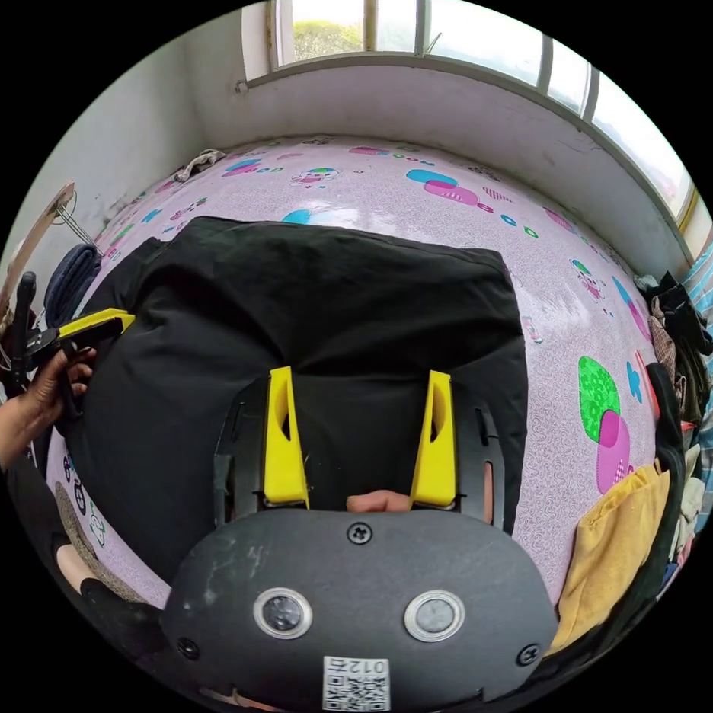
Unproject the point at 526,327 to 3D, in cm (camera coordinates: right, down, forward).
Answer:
(29.0, -5.3, 29.7)

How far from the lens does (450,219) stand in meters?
0.43

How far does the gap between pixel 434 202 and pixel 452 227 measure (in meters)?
0.13

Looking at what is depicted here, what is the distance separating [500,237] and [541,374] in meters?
0.37

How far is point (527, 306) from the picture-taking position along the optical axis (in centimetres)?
31.8

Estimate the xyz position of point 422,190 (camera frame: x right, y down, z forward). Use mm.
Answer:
(193, -494, 511)

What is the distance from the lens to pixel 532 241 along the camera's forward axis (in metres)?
0.43

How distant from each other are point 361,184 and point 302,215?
240 millimetres

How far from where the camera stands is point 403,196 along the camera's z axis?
480 mm

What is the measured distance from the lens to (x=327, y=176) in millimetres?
553

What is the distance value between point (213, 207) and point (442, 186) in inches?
28.95

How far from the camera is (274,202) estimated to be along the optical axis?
1.549ft

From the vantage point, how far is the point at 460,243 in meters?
0.39

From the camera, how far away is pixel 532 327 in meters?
0.30

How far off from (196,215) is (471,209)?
0.83 meters

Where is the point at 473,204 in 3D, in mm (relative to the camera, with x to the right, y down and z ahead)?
(345, -455, 492)

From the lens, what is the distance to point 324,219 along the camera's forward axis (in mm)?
415

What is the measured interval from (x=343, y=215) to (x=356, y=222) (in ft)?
0.15
